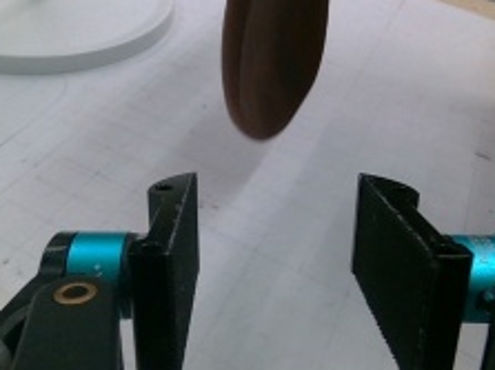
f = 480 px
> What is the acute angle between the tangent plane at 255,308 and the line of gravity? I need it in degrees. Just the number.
90
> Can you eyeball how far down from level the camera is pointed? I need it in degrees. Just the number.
45
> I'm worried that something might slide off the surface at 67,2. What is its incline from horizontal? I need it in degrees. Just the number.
1
